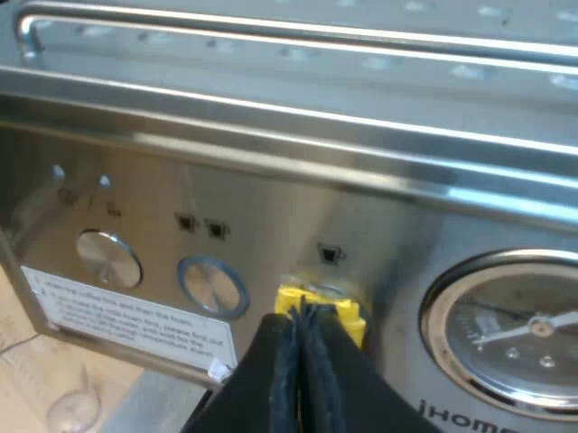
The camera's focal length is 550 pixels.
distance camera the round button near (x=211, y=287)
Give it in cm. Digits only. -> 13.7
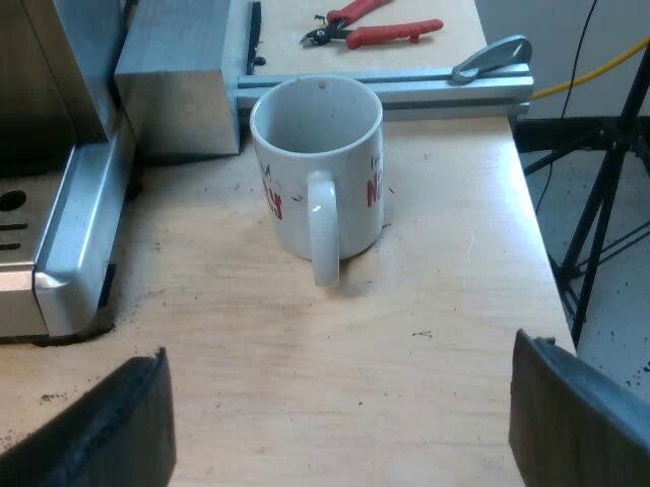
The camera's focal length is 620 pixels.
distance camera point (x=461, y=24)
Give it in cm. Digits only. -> 60.8
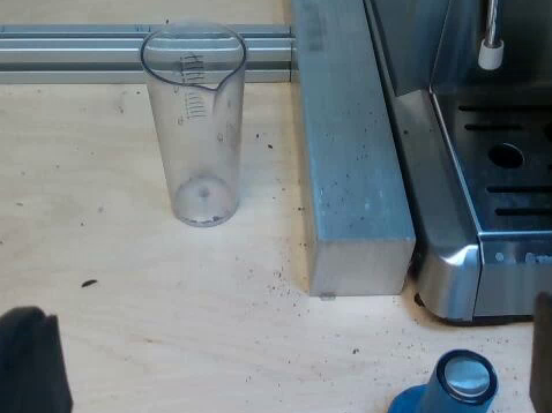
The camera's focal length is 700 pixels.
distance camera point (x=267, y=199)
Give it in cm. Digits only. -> 43.6
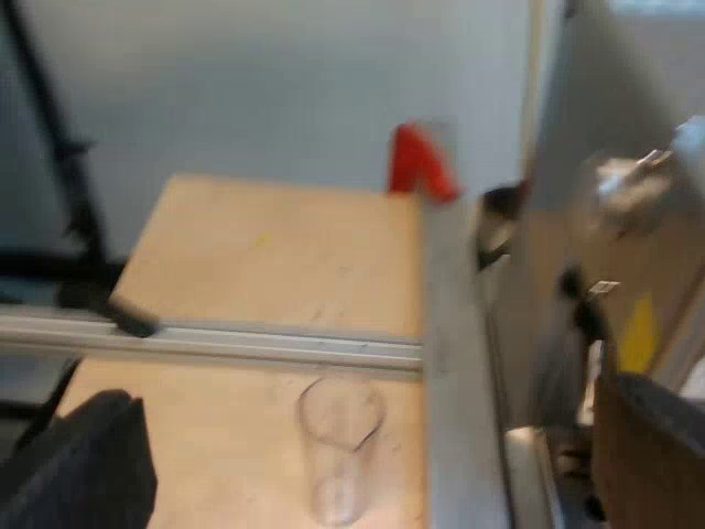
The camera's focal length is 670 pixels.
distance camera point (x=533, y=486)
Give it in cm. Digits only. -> 47.0
